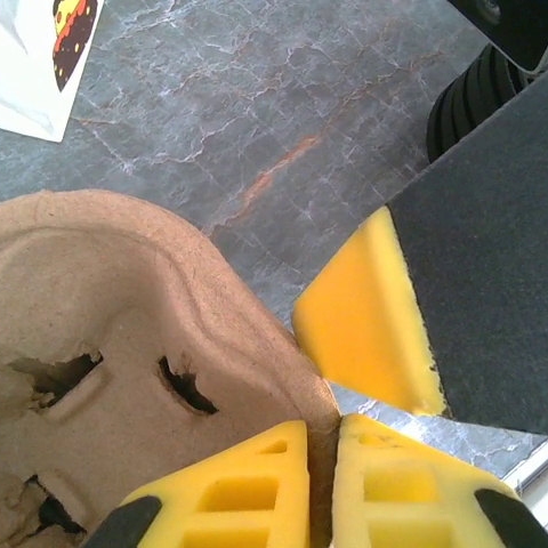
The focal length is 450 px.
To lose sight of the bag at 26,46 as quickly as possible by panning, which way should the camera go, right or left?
right
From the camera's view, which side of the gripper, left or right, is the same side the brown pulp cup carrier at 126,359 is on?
left
